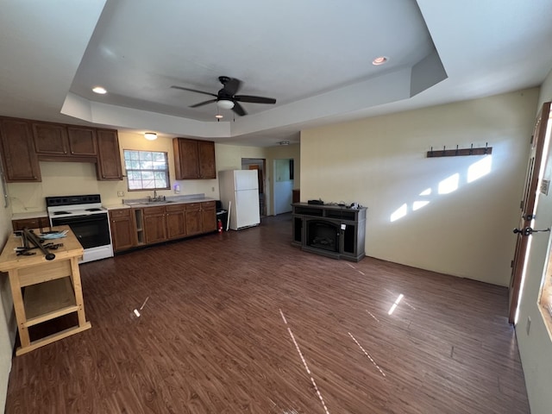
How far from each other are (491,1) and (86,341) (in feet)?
13.0

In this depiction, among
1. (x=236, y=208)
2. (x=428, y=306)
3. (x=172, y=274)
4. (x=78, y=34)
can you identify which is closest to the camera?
(x=78, y=34)

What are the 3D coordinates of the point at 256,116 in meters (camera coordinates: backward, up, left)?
(-4.73, 1.87, 0.40)

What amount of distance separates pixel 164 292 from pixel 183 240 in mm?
2530

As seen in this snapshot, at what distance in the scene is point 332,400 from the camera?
5.04ft

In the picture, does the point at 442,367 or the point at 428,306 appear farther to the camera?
the point at 428,306

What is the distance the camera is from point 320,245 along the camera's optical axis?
4.37 metres

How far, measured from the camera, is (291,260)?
13.3 ft

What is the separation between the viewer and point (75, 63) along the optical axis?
185cm

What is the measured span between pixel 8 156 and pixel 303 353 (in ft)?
16.3

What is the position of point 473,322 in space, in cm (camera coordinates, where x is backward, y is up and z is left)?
(-230, -116, -200)

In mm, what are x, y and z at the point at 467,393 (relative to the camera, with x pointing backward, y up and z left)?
(-1571, -1289, -1319)

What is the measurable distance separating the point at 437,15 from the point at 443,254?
3056mm

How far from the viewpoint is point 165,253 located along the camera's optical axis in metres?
4.54

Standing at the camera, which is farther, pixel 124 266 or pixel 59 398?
pixel 124 266

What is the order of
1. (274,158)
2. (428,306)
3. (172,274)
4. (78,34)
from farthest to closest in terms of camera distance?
(274,158) → (172,274) → (428,306) → (78,34)

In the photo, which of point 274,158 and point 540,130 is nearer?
point 540,130

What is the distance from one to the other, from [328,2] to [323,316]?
9.17 ft

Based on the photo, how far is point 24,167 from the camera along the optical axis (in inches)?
141

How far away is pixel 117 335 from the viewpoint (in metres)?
2.19

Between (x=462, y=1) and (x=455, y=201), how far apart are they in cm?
260

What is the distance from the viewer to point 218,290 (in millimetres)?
3045

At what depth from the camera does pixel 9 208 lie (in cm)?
342
